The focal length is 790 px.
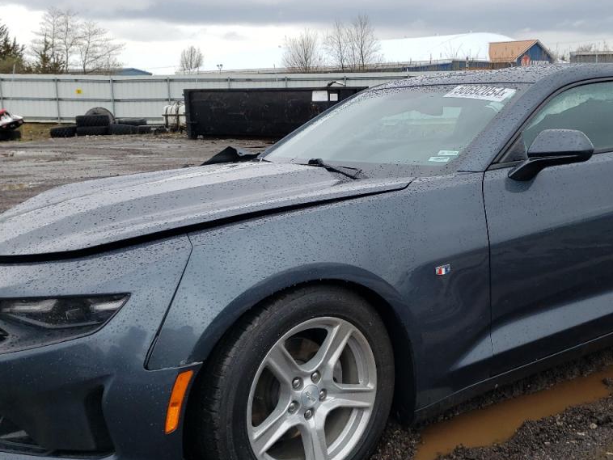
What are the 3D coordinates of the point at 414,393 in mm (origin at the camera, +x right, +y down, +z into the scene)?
(395, 599, 2863)

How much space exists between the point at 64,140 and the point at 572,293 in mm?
24557

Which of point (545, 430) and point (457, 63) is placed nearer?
point (545, 430)

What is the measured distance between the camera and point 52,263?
2.53m

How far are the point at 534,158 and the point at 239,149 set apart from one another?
169 centimetres

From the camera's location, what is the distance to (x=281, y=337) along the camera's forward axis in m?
2.54

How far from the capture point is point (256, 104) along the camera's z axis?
22.1 metres

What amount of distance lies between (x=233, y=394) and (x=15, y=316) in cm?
69

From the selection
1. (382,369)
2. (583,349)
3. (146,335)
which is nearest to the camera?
(146,335)

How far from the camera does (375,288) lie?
2713 mm

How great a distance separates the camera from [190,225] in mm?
2568

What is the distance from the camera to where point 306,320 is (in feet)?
8.49

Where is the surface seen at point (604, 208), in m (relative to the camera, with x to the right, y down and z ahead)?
(1.26, -0.09, 3.27)

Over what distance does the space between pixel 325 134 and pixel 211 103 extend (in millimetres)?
19963

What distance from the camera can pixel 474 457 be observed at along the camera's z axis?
291 cm

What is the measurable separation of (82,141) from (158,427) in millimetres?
24190

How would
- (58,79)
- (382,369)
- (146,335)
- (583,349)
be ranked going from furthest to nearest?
(58,79), (583,349), (382,369), (146,335)

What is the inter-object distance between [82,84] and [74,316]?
34.0 meters

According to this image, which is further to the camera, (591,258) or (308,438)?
(591,258)

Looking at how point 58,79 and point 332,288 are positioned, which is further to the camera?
point 58,79

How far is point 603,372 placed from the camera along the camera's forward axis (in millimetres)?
3828

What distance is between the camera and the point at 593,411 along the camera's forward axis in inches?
129

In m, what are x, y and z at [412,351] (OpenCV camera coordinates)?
(0.38, 0.44, 2.81)
